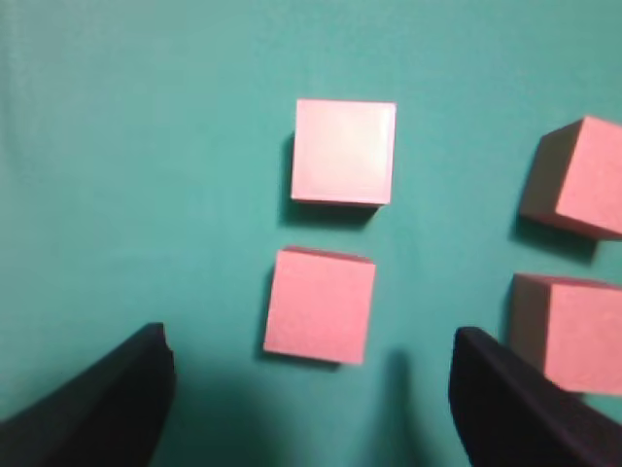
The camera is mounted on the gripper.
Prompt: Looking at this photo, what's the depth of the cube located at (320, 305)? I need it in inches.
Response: 5.7 in

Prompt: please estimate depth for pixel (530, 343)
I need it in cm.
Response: 15.8 cm

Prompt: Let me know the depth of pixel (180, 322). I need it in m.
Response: 0.181 m

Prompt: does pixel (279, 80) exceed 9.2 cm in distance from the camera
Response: yes

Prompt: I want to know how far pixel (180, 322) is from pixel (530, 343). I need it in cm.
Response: 12.4 cm

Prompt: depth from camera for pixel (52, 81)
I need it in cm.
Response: 18.8 cm

